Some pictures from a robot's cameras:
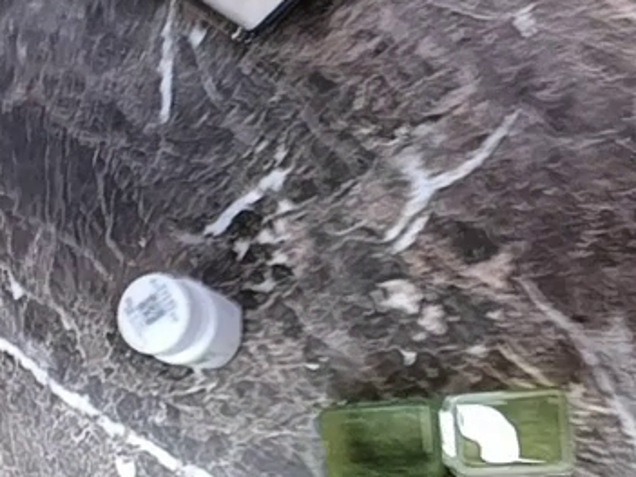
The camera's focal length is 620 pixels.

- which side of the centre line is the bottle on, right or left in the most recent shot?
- left
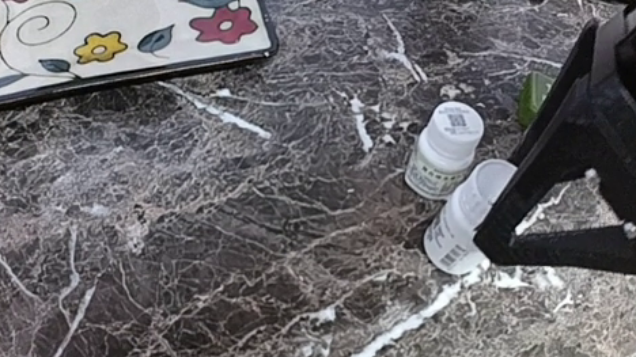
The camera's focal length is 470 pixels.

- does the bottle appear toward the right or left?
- right
